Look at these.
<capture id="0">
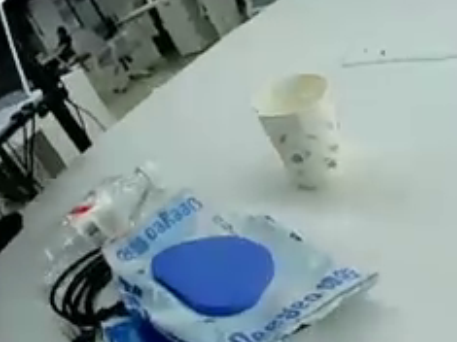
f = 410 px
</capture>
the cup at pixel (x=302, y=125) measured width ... 57 mm
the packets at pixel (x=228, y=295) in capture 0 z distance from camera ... 244 mm
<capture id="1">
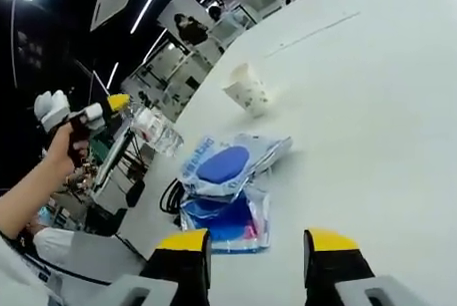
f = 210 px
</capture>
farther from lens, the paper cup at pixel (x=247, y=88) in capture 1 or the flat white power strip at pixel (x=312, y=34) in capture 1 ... the flat white power strip
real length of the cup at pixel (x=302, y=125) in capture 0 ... 102 mm
